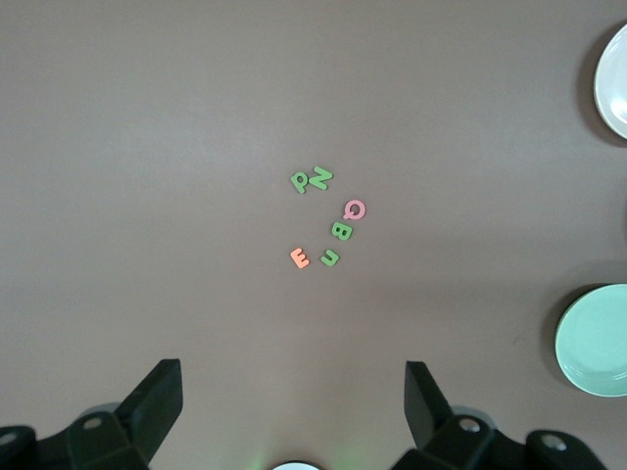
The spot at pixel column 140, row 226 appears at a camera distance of 652 mm.
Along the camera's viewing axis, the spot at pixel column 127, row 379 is 695 mm out.
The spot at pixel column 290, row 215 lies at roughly 641 mm from the camera.
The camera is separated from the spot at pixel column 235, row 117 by 620 mm.
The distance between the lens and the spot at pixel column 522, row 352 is 663 mm.
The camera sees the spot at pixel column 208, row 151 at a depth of 630 mm.
